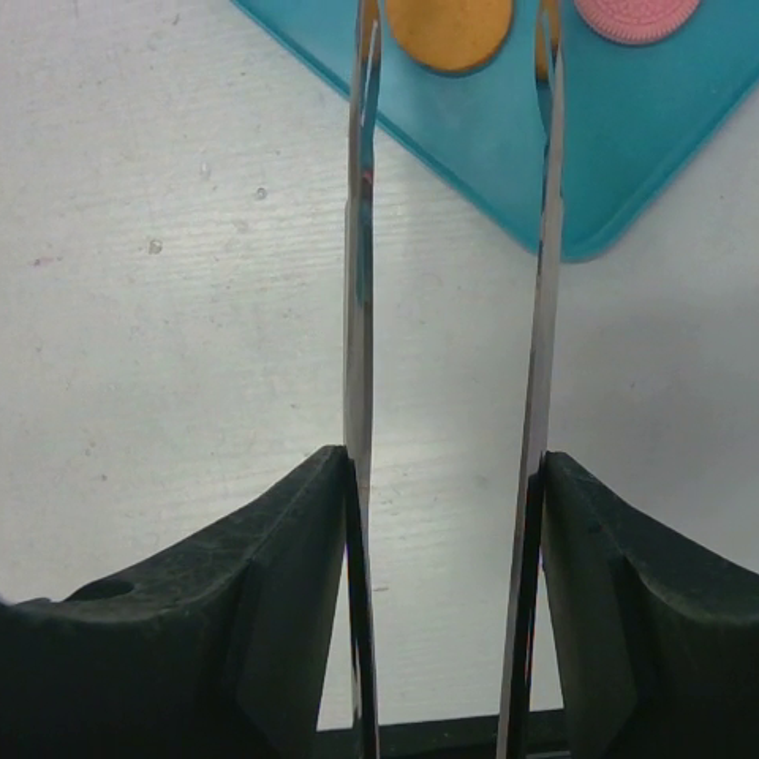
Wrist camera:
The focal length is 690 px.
**Question:** Moving the teal plate at column 653, row 95 toward the orange round cookie at column 448, row 32: is that a move to the left or to the right in this view?
**Answer:** left

**Question:** If the gripper moves 3 inches straight forward, do its fingertips undershoot the position level with the orange round cookie at column 448, row 32? Return a boolean.
**Answer:** true

